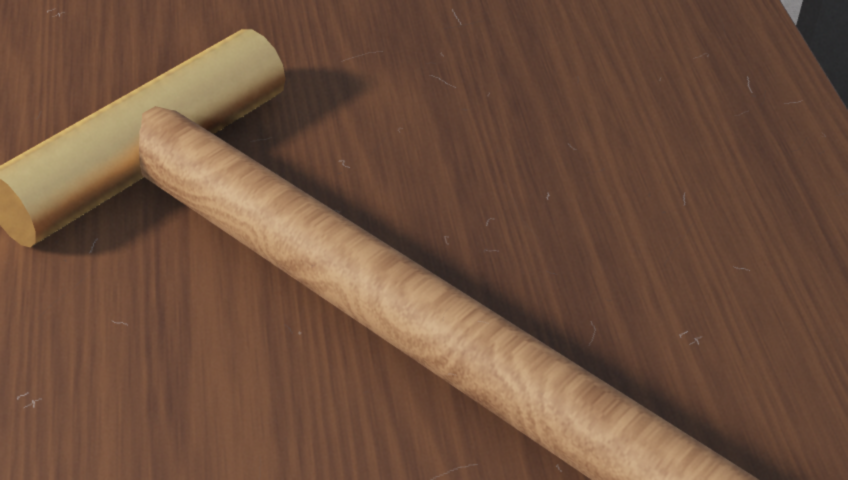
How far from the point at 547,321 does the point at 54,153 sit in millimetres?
165

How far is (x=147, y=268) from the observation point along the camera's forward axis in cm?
43.3

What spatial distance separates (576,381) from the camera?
0.371 meters

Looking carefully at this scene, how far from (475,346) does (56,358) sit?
0.413 ft

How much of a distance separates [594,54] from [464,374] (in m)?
0.189

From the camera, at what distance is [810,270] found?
0.443 metres

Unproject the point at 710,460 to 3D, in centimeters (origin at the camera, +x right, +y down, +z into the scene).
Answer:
(7.5, 5.7, 35.3)

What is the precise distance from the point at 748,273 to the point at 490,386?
0.111 meters

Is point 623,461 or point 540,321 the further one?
point 540,321

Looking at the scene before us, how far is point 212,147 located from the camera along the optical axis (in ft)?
1.438

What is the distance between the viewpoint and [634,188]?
1.542ft

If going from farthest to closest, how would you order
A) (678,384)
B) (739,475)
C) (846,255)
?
1. (846,255)
2. (678,384)
3. (739,475)

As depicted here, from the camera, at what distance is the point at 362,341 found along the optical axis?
0.413m

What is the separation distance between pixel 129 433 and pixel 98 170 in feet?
0.313

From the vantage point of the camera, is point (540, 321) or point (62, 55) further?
point (62, 55)

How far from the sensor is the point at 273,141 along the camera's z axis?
1.580ft

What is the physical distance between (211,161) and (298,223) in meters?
0.040

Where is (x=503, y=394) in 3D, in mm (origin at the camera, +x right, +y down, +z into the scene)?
(22, 43, 376)

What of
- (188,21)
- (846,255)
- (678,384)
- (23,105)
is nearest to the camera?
(678,384)

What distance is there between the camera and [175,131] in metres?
0.443

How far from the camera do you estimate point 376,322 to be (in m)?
0.400

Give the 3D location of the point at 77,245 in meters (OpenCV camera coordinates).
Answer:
(-0.112, 0.002, 0.439)
